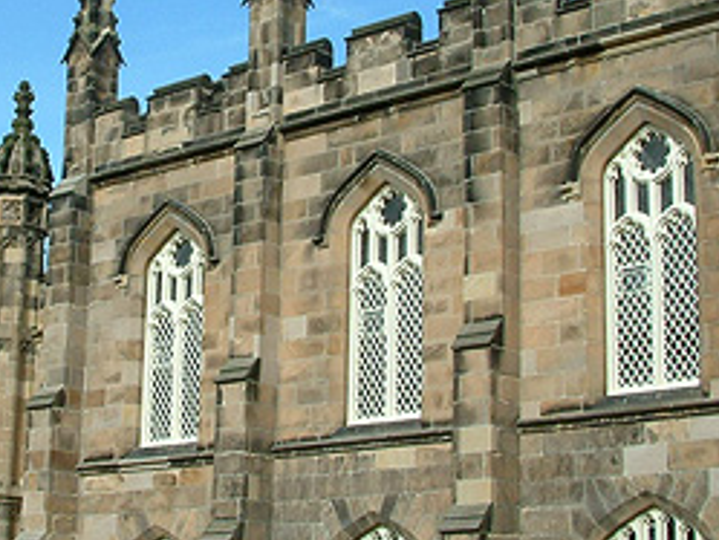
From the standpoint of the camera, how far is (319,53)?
2523 centimetres

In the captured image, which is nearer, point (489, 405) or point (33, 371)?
point (489, 405)

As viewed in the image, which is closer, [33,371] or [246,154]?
[246,154]

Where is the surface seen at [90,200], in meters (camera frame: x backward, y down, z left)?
(-28.18, -1.14, 4.41)

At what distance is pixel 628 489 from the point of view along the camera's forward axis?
20.4m

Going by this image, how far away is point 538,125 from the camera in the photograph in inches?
882

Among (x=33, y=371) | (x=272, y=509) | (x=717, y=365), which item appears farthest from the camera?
(x=33, y=371)

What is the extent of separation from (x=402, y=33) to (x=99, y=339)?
7255mm

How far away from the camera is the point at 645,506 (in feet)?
66.7

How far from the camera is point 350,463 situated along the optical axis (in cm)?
2338

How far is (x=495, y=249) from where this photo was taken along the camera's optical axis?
2196 cm

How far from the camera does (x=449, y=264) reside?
74.9ft

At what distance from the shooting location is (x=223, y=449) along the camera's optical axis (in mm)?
24285

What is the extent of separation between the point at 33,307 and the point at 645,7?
44.5 ft

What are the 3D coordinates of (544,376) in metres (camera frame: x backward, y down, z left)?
(-21.63, 1.31, -2.27)

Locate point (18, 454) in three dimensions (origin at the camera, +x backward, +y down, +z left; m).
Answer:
(-30.12, 3.25, 5.98)

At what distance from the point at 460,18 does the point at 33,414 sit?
954 cm

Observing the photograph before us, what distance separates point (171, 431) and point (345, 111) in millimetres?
5727

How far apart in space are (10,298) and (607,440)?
1344 centimetres

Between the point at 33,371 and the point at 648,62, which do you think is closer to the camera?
the point at 648,62

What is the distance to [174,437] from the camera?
1034 inches

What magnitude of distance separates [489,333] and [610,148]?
275 centimetres

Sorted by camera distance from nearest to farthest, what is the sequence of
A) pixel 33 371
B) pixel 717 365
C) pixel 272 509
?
1. pixel 717 365
2. pixel 272 509
3. pixel 33 371
